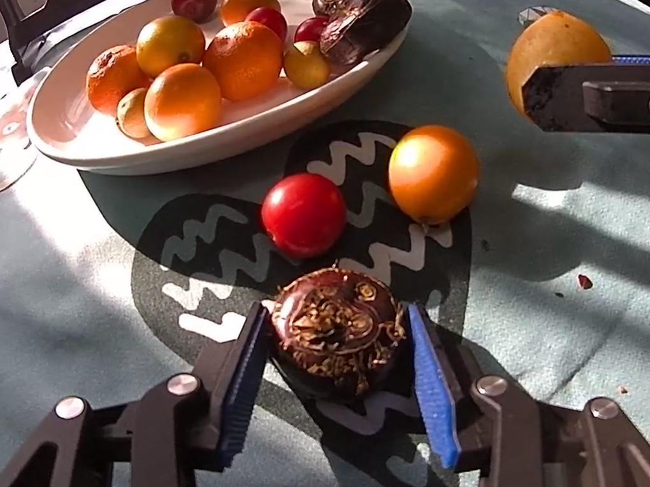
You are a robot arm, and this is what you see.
If your eyes travel down the frame, which of the orange fruit seen at (242, 57) or the dark wrinkled fruit seen at (341, 326) is the final one they meet?
Answer: The dark wrinkled fruit.
Suppose a coordinate system puts the orange fruit seen at (242, 57) at a higher x than the dark wrinkled fruit seen at (341, 326). Toward which image side, left or right, does x increase?
Answer: Left.
Sweeping your gaze from the left side of the picture, which of the orange fruit seen at (242, 57) or the dark wrinkled fruit seen at (341, 326) would you notice later?
Answer: The dark wrinkled fruit.
A laser rangefinder at the camera fires one pulse that strikes both the orange fruit seen at (242, 57) and the dark wrinkled fruit seen at (341, 326). Does the reflection off the orange fruit seen at (242, 57) come back later?
Answer: Yes.
